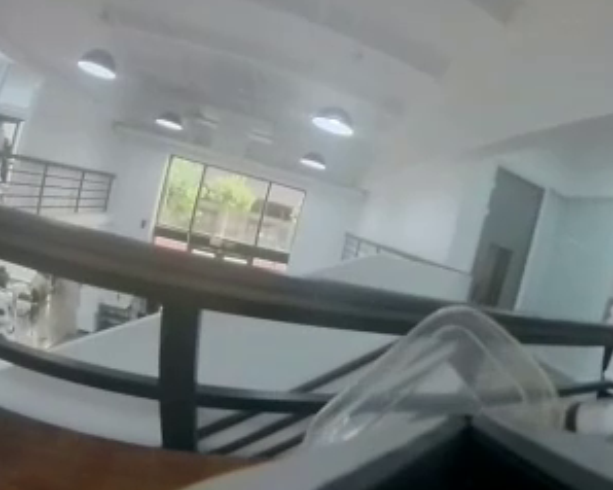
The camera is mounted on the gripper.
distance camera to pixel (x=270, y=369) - 6.4 feet
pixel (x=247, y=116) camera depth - 21.3 feet
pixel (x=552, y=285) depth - 10.8 feet
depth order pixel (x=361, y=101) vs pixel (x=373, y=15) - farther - pixel (x=361, y=101)
